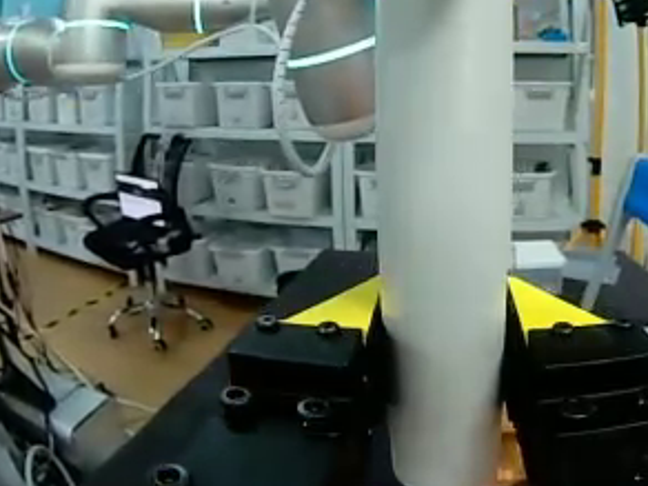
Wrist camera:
At what distance from the camera does pixel (85, 280) appear? Answer: 2.82 meters or so.
the depth at pixel (227, 260)? Answer: Around 2.50 meters.
At what distance from the camera does pixel (114, 362) appear? Answer: Maybe 1.96 meters.
In terms of depth, which comes first from the camera: pixel (112, 274) or pixel (538, 125)? Answer: Pixel (538, 125) is nearer the lens.
what is distance of pixel (92, 305) to the camera Answer: Estimated at 2.50 meters.
Range to pixel (98, 336)? Answer: 2.17 meters, roughly.
